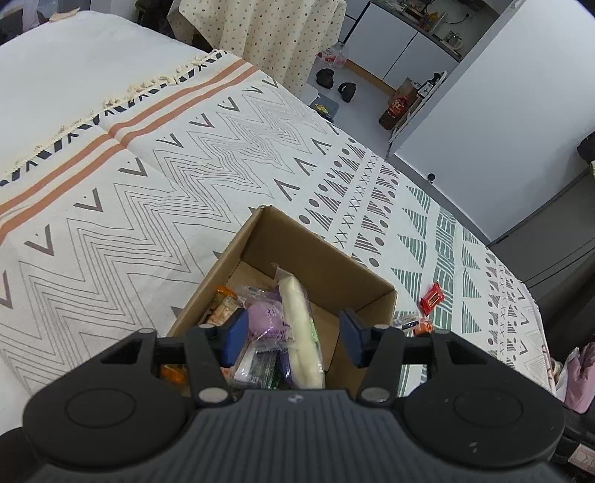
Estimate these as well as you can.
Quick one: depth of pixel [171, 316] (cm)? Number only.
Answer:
24.9
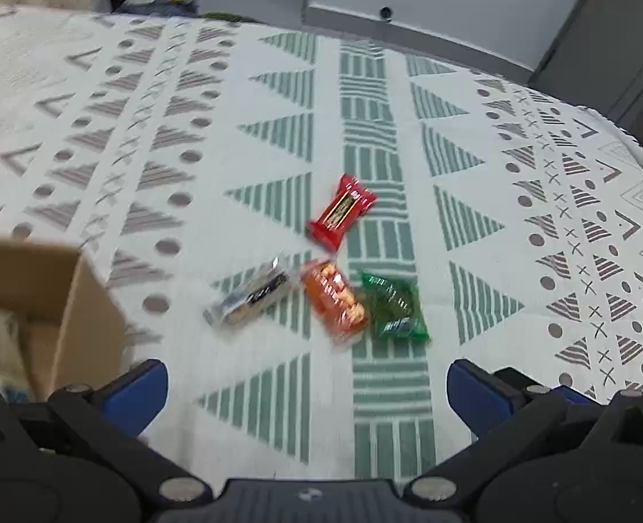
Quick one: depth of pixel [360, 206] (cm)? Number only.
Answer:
35.0
